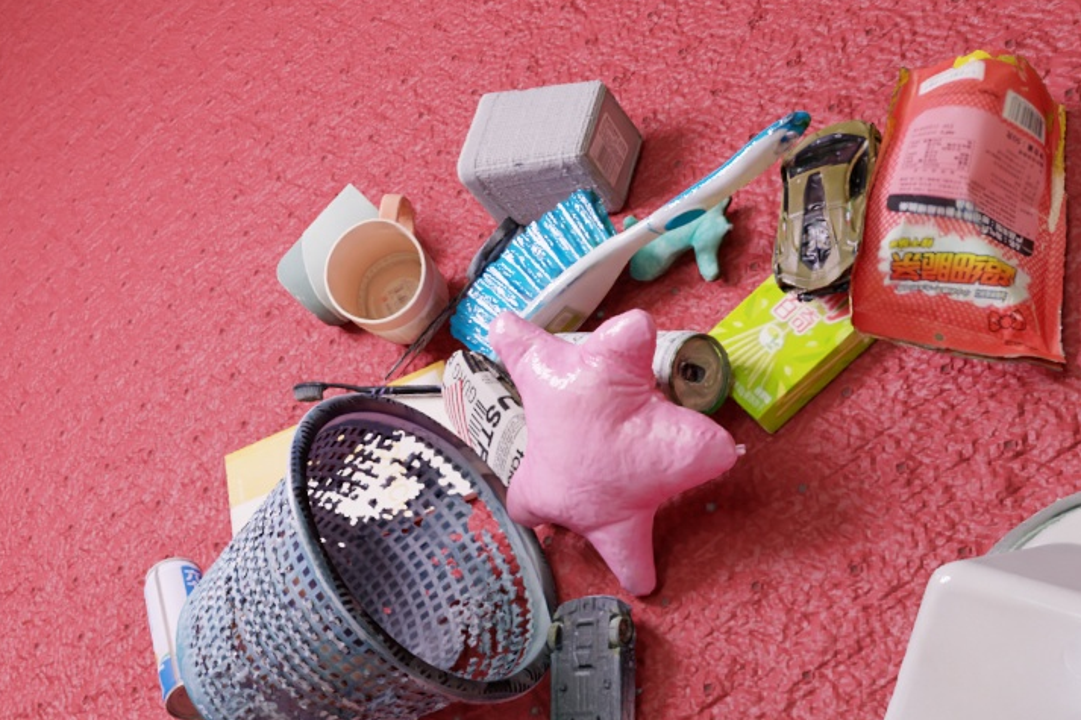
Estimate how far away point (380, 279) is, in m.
1.09
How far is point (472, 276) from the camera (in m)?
1.11
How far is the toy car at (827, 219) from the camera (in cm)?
91.6
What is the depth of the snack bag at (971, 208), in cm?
85.0
